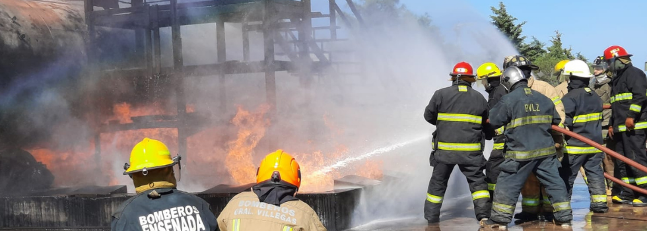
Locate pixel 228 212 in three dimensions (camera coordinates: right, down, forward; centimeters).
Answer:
(-45, 46, 309)

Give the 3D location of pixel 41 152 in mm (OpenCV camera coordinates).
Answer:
(-4908, 637, 11414)

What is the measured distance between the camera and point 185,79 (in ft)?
37.2

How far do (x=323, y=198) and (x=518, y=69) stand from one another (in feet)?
7.80

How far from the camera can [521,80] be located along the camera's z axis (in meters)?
6.19

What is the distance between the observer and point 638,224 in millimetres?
6242

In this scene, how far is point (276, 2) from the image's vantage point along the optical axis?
1066cm

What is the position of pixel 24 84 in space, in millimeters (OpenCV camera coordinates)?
(-5046, -530, 11086)

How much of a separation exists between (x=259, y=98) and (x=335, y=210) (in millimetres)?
5074

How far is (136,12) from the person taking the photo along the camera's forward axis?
11.3m

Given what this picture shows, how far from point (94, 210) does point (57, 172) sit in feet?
12.3

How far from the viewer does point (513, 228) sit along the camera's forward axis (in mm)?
6336

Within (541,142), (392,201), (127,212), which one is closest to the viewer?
(127,212)

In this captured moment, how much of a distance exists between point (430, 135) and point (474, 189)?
12.8ft

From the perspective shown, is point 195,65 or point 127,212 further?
point 195,65

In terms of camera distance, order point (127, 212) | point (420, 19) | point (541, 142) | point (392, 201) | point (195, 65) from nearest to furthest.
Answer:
1. point (127, 212)
2. point (541, 142)
3. point (392, 201)
4. point (195, 65)
5. point (420, 19)

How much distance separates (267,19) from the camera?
10453 millimetres

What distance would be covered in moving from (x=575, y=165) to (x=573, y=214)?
1.90ft

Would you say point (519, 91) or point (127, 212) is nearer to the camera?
point (127, 212)

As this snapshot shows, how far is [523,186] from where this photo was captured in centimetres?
633

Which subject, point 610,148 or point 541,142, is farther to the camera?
point 610,148

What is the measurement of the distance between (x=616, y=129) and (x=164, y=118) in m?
7.08

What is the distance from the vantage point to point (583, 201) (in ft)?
27.2
